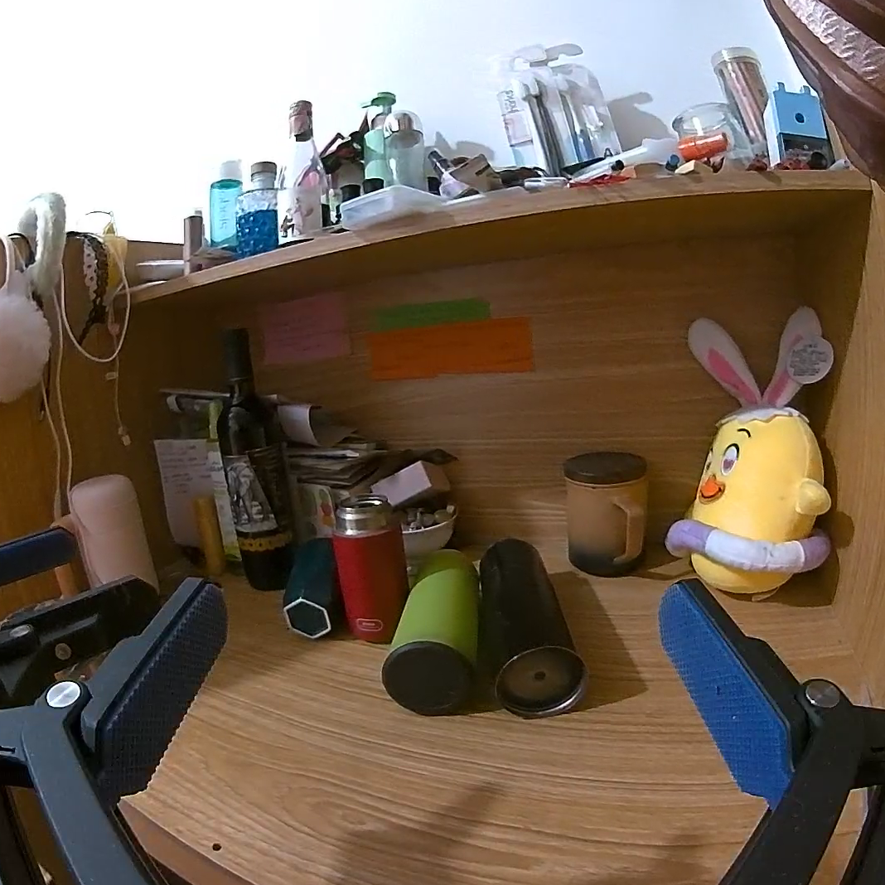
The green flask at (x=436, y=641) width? 6.0 centimetres
